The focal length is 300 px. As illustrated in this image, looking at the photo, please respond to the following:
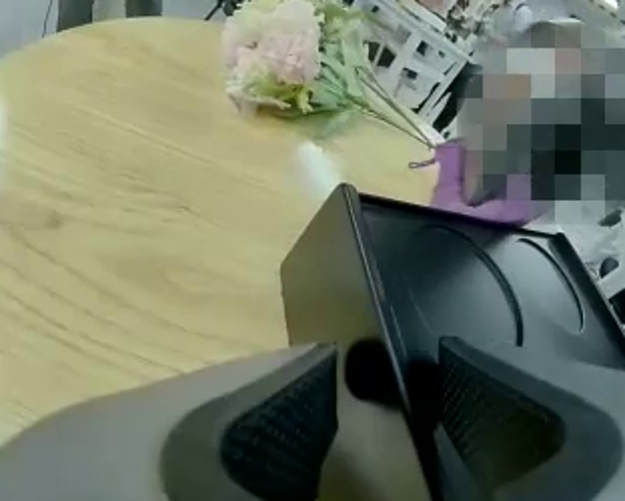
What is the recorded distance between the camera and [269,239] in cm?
20.3

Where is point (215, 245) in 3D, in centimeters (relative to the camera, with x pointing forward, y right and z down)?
(18.5, -5.8, -0.2)

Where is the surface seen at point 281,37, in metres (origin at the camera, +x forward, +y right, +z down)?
(0.204, -0.031, -0.164)

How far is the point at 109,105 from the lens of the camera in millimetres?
203

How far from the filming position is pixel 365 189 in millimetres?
274

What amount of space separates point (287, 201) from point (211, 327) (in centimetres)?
10.8

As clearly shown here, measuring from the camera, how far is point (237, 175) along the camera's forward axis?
0.725 feet

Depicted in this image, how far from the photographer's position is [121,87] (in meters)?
0.216

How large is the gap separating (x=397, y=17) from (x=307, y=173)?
5.881 feet

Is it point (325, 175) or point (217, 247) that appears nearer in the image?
point (217, 247)

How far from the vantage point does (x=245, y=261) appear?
0.616ft

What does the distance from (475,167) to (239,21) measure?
10.38 inches

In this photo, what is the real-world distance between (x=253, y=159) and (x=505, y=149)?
0.192 metres

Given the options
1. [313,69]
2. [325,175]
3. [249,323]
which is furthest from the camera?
[325,175]

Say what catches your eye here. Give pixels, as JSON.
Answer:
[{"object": "black box", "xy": [521, 285]}]

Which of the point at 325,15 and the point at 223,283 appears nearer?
the point at 223,283

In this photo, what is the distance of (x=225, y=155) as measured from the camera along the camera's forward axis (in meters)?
0.226

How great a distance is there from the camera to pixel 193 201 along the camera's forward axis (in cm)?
19.4
